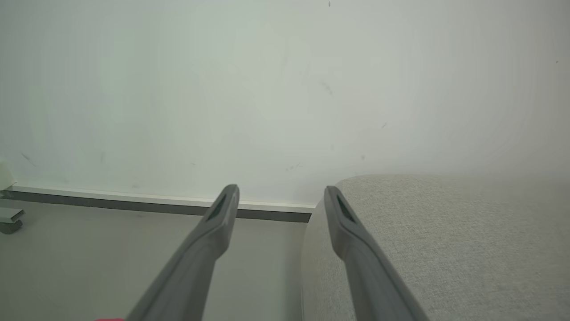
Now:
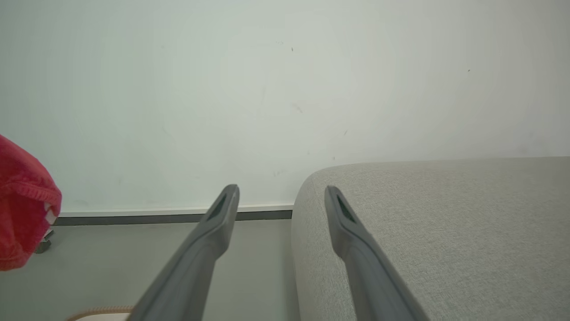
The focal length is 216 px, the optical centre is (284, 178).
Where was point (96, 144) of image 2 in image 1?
[73, 111]
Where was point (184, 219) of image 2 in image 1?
[176, 210]
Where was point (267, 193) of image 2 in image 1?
[276, 190]
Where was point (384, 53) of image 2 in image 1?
[458, 24]
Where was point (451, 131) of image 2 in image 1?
[519, 139]
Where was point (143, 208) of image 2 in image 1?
[129, 192]
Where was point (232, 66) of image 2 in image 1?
[248, 20]
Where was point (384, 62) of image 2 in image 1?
[456, 36]
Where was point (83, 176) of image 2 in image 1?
[59, 149]
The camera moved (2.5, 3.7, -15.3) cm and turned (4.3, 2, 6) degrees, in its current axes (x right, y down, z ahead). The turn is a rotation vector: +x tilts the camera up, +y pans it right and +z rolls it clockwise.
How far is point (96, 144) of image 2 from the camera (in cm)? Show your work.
Same point in image 1: (73, 111)
Lens distortion: too large to triangulate
Estimated depth ≈ 69.1 cm
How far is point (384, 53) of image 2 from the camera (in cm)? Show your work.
Same point in image 1: (458, 24)
Lens distortion: too large to triangulate
Estimated depth ≈ 61.7 cm
